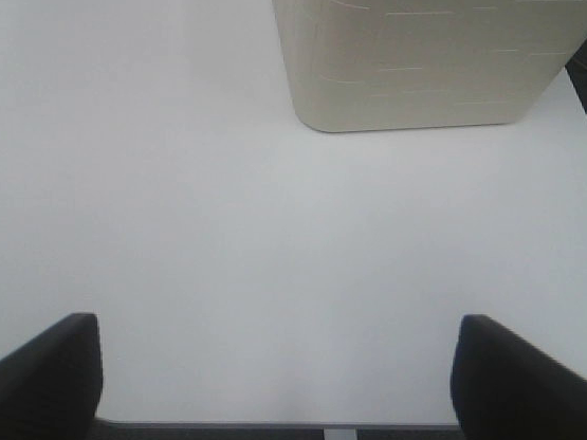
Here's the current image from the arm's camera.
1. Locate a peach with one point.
The camera can't see the peach from here.
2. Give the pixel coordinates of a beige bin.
(426, 53)
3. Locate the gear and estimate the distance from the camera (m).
I don't see a gear.
